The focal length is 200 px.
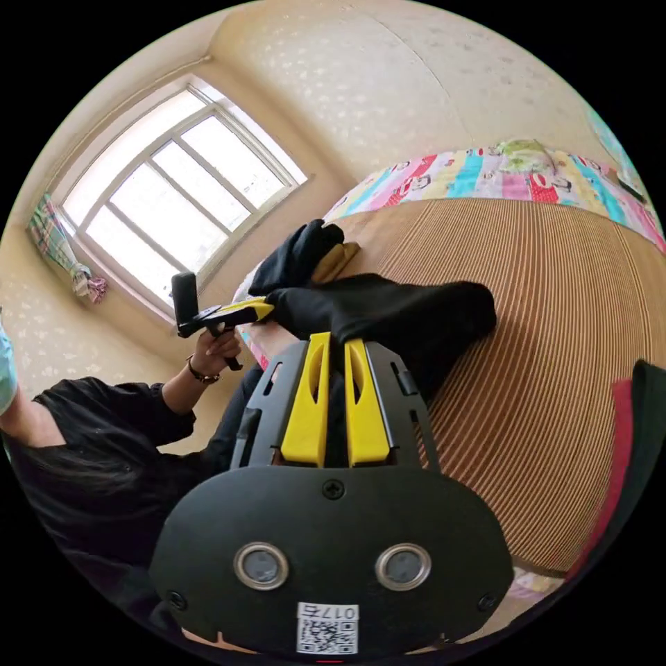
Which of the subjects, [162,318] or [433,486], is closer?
[433,486]

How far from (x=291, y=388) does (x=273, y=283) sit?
48.5 cm

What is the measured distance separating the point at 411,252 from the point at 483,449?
16.55 inches

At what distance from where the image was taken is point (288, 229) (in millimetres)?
1331

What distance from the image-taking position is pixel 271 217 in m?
1.24

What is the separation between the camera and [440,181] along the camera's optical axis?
52.3 cm

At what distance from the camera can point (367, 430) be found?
67 millimetres

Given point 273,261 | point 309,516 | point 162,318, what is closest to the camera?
point 309,516

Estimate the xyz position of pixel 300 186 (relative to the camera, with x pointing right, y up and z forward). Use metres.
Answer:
(-0.269, 1.207, 1.239)

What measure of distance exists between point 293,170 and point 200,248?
954 mm

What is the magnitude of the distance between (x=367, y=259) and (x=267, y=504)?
21.56 inches

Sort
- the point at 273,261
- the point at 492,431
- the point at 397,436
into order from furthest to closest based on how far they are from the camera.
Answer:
1. the point at 273,261
2. the point at 492,431
3. the point at 397,436

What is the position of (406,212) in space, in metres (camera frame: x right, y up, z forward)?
(0.234, 0.412, 0.527)

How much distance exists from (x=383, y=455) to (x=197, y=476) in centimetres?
50.1

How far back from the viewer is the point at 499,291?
0.24 metres

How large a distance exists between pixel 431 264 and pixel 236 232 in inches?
55.37

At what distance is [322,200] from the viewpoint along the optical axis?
135.5 centimetres

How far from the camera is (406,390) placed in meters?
0.08

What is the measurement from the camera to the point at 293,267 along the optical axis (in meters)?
0.49

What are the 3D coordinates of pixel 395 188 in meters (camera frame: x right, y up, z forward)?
(0.276, 0.689, 0.704)

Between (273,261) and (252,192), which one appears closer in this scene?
(273,261)

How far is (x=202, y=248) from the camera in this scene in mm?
1130

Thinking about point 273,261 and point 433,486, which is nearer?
point 433,486
